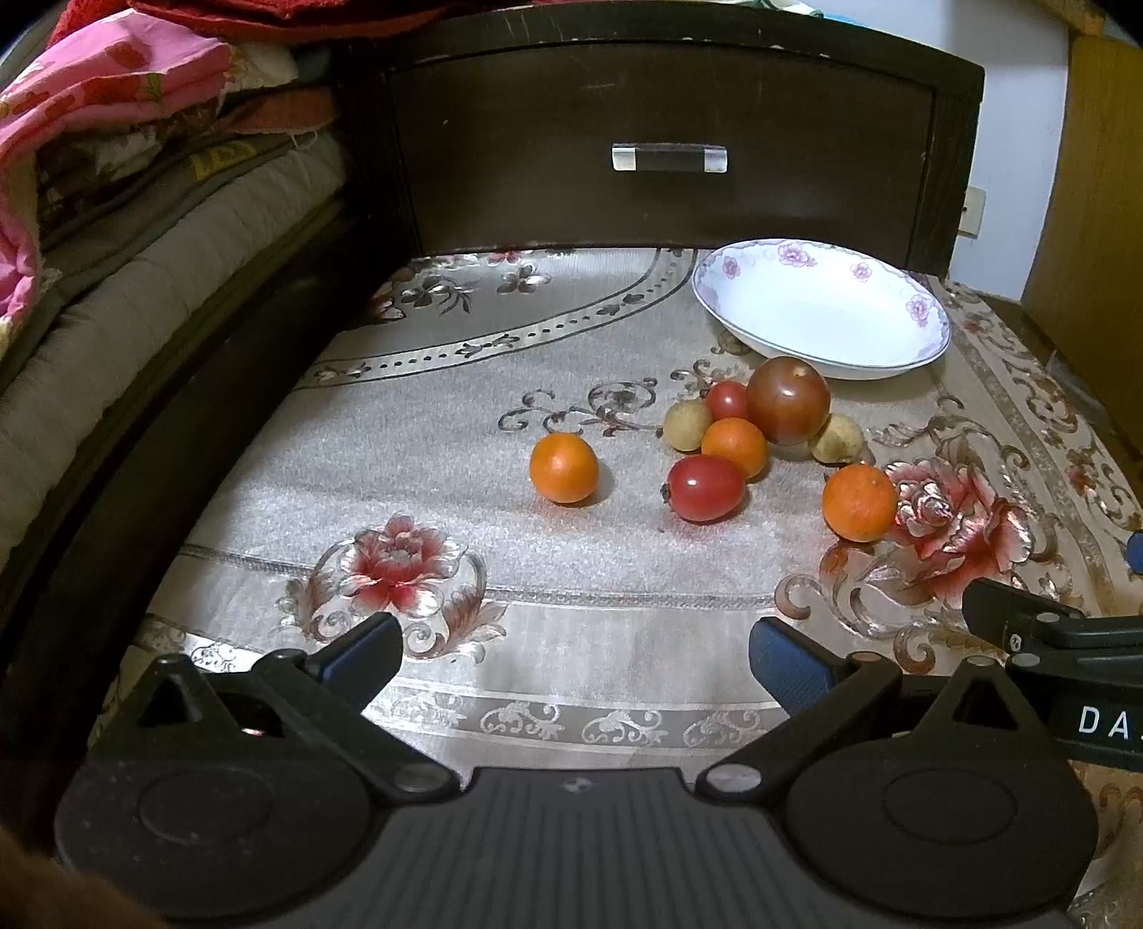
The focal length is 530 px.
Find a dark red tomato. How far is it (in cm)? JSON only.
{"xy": [704, 488], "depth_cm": 22.0}
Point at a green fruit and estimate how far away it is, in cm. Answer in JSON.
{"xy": [688, 421], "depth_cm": 25.0}
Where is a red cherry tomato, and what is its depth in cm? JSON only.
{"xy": [728, 394], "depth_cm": 25.8}
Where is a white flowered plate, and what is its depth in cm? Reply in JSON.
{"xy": [835, 308], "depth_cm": 33.7}
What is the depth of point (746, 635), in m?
0.191
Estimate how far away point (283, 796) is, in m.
0.050
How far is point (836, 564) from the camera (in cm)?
20.9
